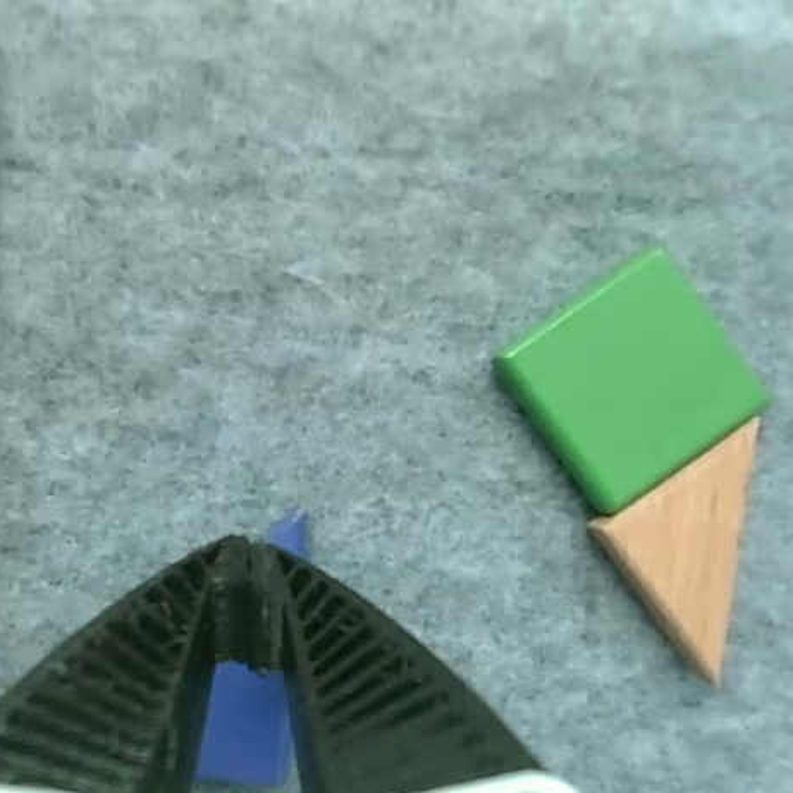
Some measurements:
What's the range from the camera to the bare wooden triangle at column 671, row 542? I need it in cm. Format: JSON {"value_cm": 13.6}
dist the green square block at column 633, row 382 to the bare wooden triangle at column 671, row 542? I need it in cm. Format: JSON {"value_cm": 2.9}
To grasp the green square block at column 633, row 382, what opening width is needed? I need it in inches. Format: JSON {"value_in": 1.4}
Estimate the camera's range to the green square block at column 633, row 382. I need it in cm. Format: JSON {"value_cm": 13.6}
